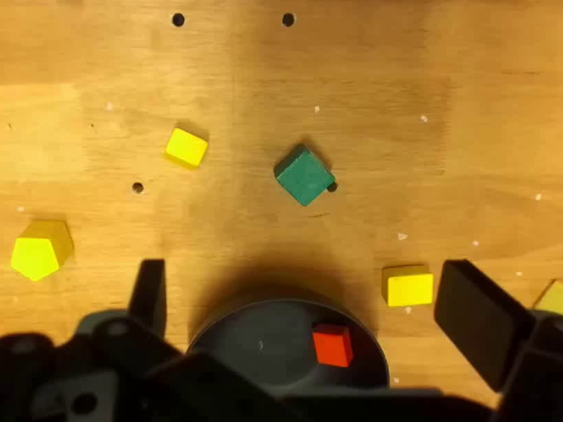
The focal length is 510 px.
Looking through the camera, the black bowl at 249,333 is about 18.3 inches away.
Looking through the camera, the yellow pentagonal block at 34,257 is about 15.8 inches away.
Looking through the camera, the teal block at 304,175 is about 15.2 inches away.
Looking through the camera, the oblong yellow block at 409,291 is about 16.7 inches away.
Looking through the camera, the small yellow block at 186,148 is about 15.2 inches away.
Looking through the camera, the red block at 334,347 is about 17.4 inches away.
